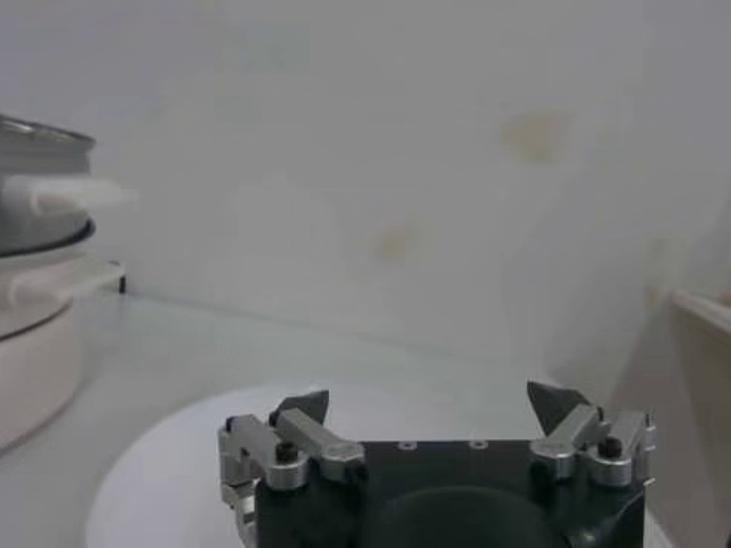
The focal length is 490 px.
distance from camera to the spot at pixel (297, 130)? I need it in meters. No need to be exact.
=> Roughly 0.63 m.
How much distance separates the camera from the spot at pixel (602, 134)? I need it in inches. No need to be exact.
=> Roughly 24 in.
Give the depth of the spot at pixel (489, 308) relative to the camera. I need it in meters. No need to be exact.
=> Roughly 0.67 m.
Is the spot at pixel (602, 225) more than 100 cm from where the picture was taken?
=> No.
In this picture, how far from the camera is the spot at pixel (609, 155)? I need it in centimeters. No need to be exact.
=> Roughly 61 cm.
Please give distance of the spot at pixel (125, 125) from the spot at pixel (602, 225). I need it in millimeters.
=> Roughly 641 mm.
